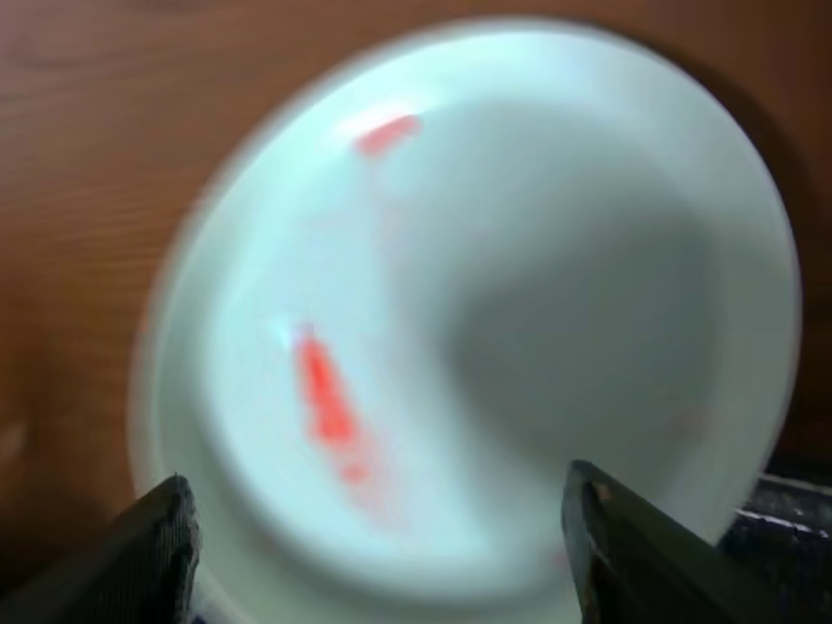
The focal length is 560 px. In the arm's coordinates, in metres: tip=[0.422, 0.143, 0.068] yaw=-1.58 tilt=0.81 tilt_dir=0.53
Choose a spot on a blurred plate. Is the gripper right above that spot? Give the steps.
Blurred plate: pixel (510, 297)
Going straight down, the gripper lands at: (484, 492)
Gap right in the picture ≈ 0.010 m
Gap up in the picture ≈ 0.054 m
Picture right, in the arm's axes = (cos(yaw), sin(yaw)) = (cos(-1.58), sin(-1.58)) = (-0.009, -1.000)
Picture up, in the arm's axes = (-sin(yaw), cos(yaw)) = (1.000, -0.009)
Move = gap right × picture right + gap up × picture up = 0.010 × (-0.009, -1.000) + 0.054 × (1.000, -0.009) = (0.054, -0.010) m
New position = tip + move = (0.422, 0.143) + (0.054, -0.010) = (0.476, 0.133) m
Length of the move = √(0.054² + (-0.010)²) = 0.055 m
Lined up (within 0.02 m)? 0.055 ≥ 0.02, so no
